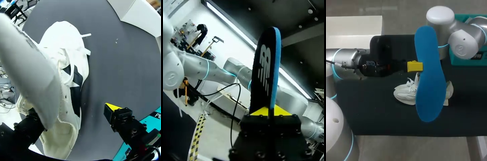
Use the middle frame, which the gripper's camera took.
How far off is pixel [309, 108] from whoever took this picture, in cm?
368.0 centimeters, roughly.

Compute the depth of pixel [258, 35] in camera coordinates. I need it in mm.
Its depth is about 2913 millimeters.

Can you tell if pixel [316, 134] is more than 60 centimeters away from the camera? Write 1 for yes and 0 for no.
0

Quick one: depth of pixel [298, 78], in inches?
131.3 inches, roughly.

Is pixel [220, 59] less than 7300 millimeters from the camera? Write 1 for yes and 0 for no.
1

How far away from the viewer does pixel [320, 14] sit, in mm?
About 1133 millimeters.

